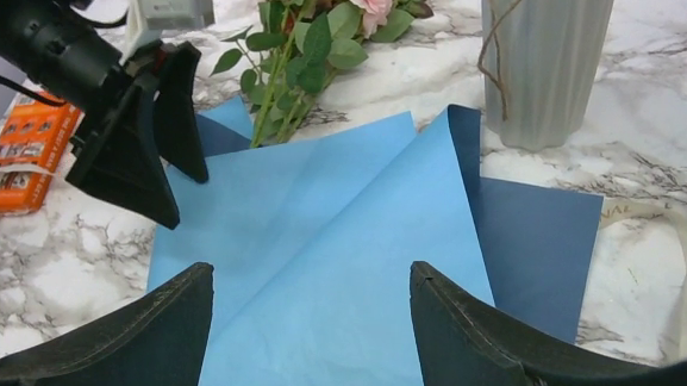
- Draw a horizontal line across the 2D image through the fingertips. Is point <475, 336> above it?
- no
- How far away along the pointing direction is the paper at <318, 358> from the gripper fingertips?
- 55 mm
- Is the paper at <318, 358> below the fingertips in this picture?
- yes
